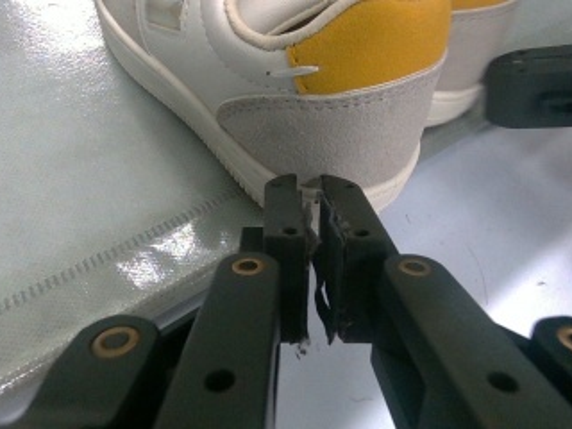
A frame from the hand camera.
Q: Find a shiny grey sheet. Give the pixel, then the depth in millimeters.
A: (x=40, y=179), 131 mm
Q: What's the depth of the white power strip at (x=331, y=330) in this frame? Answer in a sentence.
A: I can't answer that: there isn't a white power strip in the photo.
